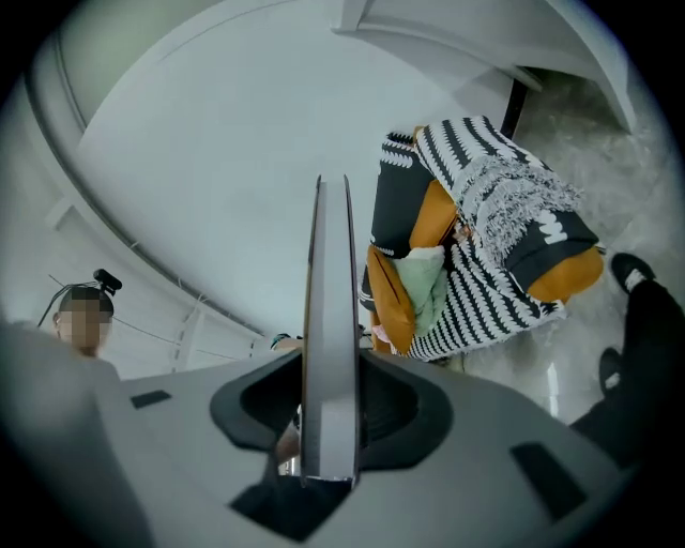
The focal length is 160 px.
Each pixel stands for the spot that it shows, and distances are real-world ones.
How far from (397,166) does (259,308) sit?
7.161ft

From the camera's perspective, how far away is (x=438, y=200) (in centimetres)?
48.7

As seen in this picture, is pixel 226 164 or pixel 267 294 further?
pixel 267 294

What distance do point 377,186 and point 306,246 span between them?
0.586 m

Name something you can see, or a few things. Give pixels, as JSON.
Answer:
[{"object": "sofa", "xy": [482, 246]}]

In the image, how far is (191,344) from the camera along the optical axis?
1507 millimetres

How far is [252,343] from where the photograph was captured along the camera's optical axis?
331.1cm

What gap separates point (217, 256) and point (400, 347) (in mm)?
1444

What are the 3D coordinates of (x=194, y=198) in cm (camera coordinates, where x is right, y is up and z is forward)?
(-79.5, 43.0, 69.5)

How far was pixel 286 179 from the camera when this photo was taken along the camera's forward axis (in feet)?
2.181

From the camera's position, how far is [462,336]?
498 mm

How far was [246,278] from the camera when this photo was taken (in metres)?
1.431

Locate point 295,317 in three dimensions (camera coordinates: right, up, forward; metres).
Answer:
(-0.568, -0.637, 2.305)

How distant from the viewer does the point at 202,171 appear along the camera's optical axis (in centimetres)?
57.9

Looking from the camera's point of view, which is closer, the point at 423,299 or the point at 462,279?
the point at 462,279

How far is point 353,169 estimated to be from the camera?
2.056 ft

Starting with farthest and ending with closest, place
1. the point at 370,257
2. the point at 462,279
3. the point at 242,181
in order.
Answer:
the point at 370,257, the point at 242,181, the point at 462,279

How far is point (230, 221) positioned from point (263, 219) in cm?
22.3
